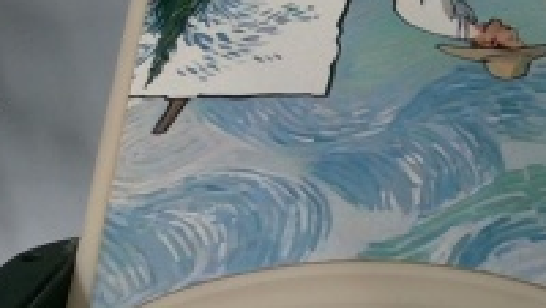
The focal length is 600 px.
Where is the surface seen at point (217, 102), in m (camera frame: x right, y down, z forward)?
(-0.008, -0.007, 0.090)

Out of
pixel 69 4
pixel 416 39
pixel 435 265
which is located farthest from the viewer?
pixel 69 4

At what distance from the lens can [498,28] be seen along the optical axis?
92mm

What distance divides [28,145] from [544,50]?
0.202m

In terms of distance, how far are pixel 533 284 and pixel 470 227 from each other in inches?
0.40

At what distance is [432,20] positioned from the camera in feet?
0.309

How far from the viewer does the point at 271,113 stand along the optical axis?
0.087 metres

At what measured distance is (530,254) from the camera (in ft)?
0.236

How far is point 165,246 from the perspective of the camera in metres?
0.078

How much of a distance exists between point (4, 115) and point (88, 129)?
0.040 m

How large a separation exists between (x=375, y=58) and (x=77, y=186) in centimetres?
16.1

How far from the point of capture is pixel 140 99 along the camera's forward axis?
9.2cm

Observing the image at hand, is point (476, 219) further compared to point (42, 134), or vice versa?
point (42, 134)

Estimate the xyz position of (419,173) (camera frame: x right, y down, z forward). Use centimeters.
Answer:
(2.0, 0.3, 8.0)

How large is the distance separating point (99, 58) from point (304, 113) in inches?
7.45

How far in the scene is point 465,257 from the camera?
7.2cm

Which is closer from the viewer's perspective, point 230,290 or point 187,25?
point 230,290

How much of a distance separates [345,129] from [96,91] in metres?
0.182

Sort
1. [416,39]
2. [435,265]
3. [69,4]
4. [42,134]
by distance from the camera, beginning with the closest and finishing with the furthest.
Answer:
[435,265] → [416,39] → [42,134] → [69,4]

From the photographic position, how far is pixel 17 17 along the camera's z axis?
10.97 inches

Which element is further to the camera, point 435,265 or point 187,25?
point 187,25

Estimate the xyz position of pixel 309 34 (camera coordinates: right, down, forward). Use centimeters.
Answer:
(0.6, -1.8, 9.5)

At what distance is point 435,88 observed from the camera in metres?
0.087
